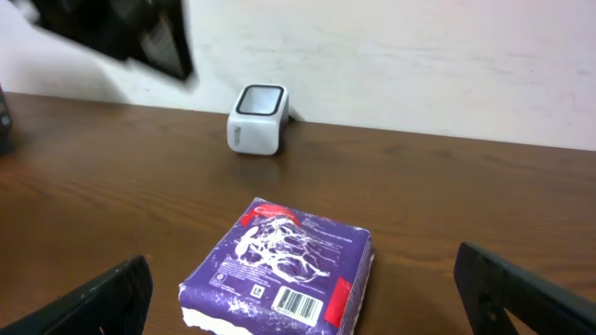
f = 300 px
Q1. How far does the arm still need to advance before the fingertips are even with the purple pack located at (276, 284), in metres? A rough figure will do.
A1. About 0.09 metres.

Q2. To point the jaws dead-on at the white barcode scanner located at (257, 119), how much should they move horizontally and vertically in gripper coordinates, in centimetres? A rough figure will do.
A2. Go 6 centimetres to the left and 6 centimetres down.

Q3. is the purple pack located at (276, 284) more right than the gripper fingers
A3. nope

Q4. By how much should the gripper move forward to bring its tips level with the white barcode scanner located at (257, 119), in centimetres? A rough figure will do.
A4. 38 centimetres in the pointing direction.

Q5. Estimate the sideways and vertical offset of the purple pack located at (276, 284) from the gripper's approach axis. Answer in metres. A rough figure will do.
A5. The in-plane displacement from the gripper axis to the purple pack located at (276, 284) amounts to 0.01 metres to the left and 0.10 metres down.

